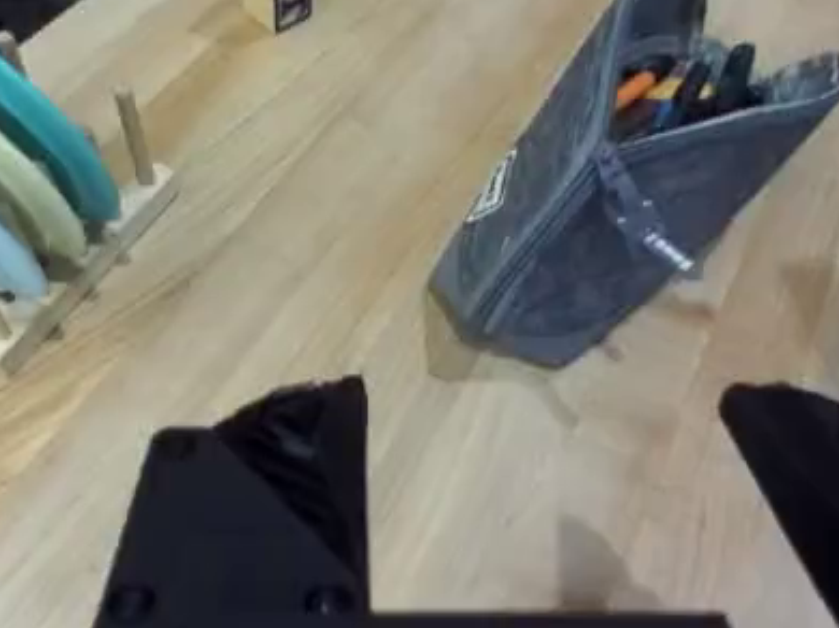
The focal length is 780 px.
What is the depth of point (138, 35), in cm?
46.1
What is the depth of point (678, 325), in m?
0.38
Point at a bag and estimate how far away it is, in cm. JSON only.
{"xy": [599, 216], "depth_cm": 31.8}
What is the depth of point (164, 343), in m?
0.35
